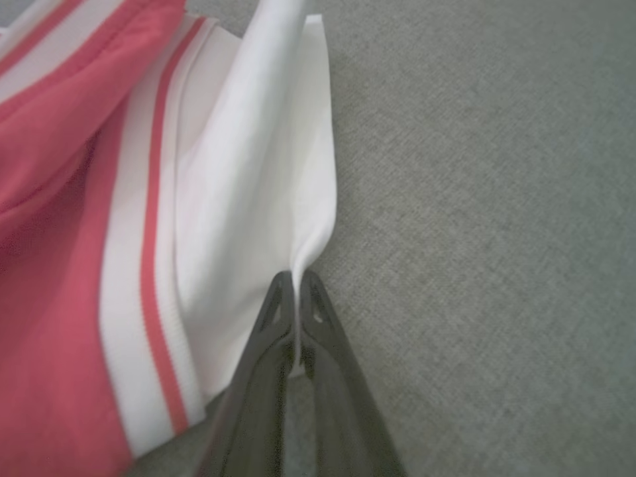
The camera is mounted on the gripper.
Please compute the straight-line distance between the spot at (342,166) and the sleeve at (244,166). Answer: 4.4 centimetres.
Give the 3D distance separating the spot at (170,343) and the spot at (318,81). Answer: 10.7 centimetres.
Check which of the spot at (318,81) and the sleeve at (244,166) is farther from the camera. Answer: The spot at (318,81).
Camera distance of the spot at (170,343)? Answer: 7.9 centimetres.
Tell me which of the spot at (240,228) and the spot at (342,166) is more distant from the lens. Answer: The spot at (342,166).
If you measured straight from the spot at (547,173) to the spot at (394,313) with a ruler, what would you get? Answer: 9.8 centimetres.
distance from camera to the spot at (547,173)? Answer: 14.6 centimetres.
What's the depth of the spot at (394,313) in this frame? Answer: 10.9 centimetres.
